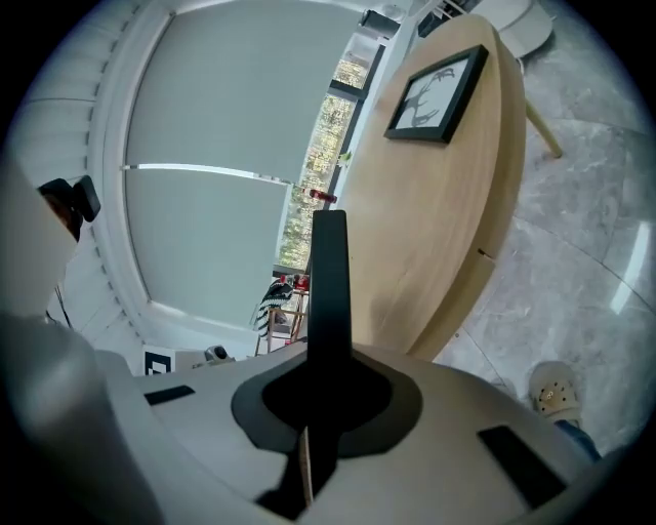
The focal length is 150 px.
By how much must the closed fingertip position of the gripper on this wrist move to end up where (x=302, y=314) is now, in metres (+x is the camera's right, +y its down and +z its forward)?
(-0.203, 0.348, 1.058)

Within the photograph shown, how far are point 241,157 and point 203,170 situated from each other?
13.87 inches

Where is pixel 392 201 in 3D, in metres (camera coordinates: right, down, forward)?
(0.109, -0.108, 0.251)

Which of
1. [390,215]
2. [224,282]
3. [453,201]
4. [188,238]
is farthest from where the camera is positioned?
[224,282]

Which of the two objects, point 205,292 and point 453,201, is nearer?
point 453,201

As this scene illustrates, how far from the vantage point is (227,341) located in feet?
5.420

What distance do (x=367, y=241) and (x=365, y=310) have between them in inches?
5.51

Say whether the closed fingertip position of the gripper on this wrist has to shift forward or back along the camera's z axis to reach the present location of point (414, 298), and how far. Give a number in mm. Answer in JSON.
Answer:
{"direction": "forward", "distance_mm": 59}

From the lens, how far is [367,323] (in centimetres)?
25.1

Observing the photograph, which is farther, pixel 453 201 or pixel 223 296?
pixel 223 296

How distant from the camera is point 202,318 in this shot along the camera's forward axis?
166.9cm

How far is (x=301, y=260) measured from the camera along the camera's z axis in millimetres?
1633

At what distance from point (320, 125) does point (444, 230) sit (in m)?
1.416

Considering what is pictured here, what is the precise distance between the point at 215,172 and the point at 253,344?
6.268 ft

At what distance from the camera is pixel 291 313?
1162mm

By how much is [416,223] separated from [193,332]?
2.515 metres

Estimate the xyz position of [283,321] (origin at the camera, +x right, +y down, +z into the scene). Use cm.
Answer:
(-47.4, 59.9, 148.9)

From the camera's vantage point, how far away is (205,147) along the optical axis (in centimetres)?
84.2

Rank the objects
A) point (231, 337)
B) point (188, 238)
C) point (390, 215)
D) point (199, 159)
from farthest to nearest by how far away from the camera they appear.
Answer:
1. point (231, 337)
2. point (188, 238)
3. point (199, 159)
4. point (390, 215)

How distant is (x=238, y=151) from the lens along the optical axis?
3.010 ft

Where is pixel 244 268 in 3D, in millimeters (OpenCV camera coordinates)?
(-833, 51, 1398)

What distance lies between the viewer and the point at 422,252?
167 millimetres

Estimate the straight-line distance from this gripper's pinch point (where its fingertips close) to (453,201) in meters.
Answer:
0.182

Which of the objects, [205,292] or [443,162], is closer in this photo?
[443,162]

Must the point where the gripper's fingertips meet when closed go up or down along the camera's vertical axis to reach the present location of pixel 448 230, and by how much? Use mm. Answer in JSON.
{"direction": "up", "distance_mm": 87}

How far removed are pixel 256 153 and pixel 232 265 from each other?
40.23 inches

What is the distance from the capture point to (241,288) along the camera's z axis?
1509 mm
